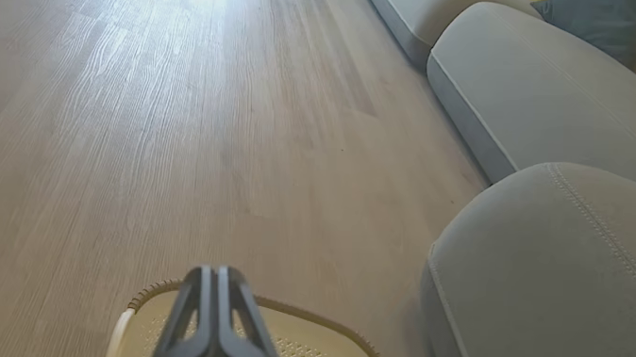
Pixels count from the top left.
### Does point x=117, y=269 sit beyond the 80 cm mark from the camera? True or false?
false

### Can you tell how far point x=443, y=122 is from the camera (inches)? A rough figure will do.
64 in

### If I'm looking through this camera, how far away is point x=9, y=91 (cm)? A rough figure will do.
78 cm

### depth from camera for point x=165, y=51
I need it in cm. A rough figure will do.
117 cm

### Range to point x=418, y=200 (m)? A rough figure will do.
1.16 m

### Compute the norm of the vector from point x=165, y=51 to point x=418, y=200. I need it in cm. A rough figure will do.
73 cm

